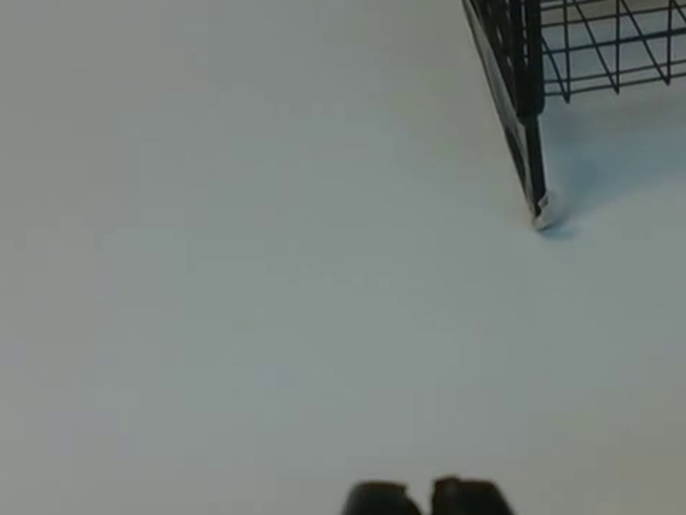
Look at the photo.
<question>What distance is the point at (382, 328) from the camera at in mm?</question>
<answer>That's 336mm.</answer>
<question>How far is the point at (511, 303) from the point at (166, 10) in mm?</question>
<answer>Just about 201mm.</answer>
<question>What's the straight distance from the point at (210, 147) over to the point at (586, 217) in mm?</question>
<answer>I get 123mm.</answer>
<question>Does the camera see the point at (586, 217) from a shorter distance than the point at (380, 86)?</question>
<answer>Yes</answer>
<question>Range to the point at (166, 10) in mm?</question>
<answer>472mm or so.</answer>
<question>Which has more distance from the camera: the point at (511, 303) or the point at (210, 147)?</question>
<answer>It's the point at (210, 147).</answer>
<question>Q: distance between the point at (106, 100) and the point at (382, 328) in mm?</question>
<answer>approx 150mm</answer>
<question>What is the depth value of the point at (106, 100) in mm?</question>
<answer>About 434mm from the camera.</answer>
